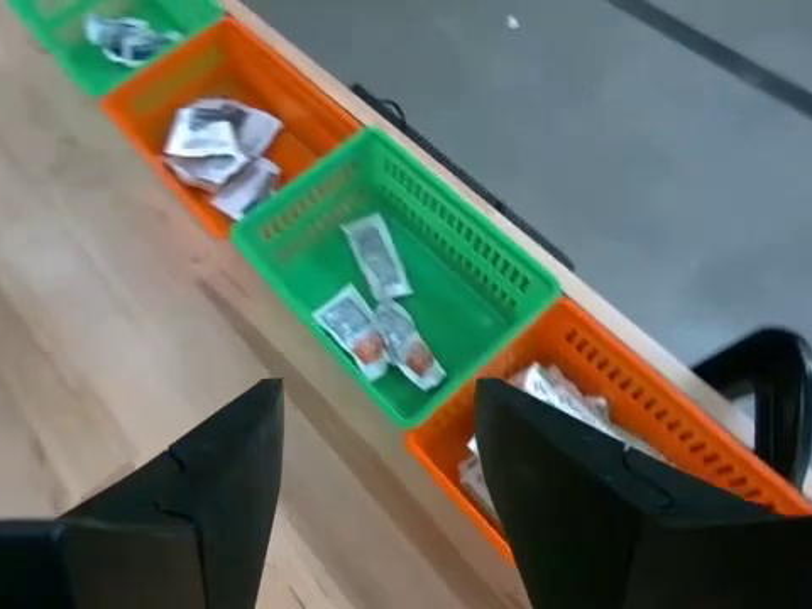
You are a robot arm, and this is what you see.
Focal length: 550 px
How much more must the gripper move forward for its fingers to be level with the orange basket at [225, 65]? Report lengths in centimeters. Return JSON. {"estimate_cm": 34.9}
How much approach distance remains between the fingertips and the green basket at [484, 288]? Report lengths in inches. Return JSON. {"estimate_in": 8.5}
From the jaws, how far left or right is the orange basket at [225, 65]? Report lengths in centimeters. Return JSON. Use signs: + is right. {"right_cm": -9.3}
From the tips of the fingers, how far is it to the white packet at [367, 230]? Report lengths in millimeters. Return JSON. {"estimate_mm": 261}
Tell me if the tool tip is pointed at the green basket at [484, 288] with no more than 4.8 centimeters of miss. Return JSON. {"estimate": false}
